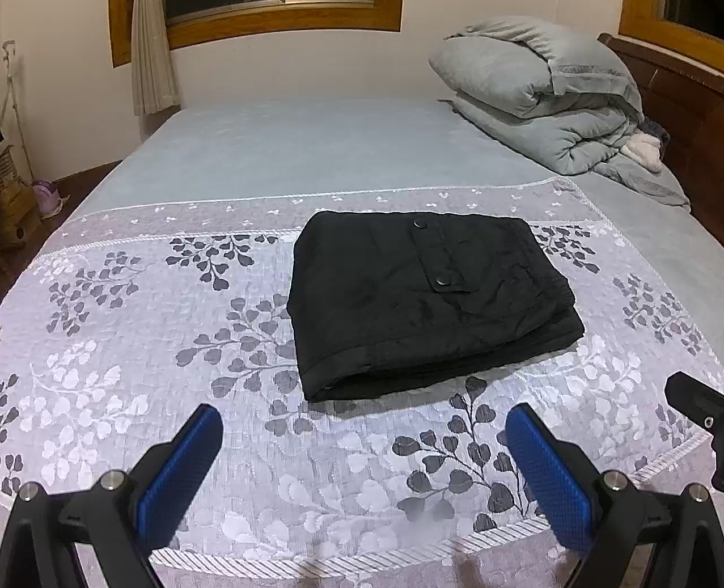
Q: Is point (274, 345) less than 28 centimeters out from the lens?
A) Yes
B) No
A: B) No
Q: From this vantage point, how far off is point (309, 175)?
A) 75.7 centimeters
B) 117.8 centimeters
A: A) 75.7 centimeters
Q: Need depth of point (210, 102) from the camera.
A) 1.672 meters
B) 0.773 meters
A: A) 1.672 meters
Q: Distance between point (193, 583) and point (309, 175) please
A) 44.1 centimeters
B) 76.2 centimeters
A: B) 76.2 centimeters
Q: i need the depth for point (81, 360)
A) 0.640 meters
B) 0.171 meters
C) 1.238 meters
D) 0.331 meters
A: D) 0.331 meters
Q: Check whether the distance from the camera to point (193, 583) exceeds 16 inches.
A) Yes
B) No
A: B) No
